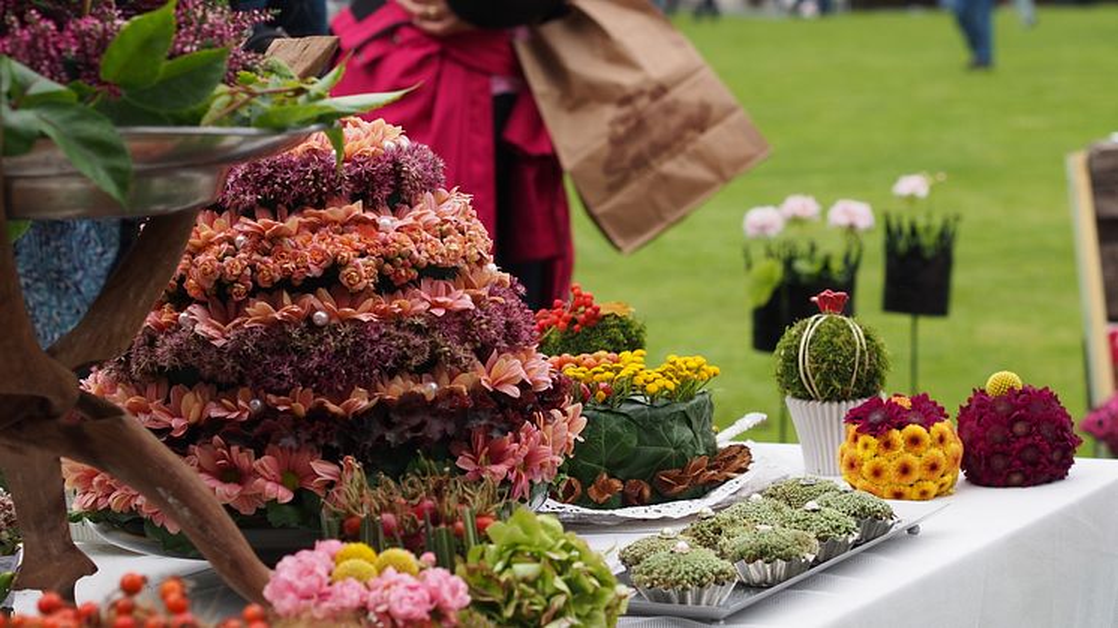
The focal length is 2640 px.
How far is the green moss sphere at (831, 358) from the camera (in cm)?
259.6
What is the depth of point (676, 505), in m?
2.35
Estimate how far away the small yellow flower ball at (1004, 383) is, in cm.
260.6
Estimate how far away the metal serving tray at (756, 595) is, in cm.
207.4
